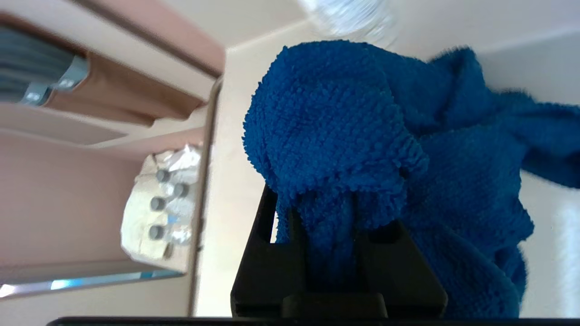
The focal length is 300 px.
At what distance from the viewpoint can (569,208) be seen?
192 mm

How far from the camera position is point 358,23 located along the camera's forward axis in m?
0.23

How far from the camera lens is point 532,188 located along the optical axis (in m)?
0.20

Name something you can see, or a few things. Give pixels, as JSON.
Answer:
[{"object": "towel", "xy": [335, 122]}]

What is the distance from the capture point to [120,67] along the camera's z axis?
436 mm
